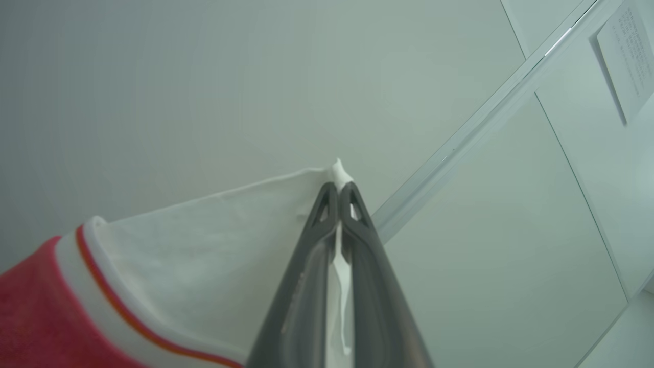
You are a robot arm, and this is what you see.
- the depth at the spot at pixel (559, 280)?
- 714 mm
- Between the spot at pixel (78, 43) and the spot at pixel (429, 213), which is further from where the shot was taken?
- the spot at pixel (429, 213)
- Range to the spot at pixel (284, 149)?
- 437 mm
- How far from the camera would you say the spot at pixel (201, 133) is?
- 393 mm
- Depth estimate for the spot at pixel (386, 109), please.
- 478 mm
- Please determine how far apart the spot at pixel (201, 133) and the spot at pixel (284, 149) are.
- 135 mm
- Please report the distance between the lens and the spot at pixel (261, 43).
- 393 mm
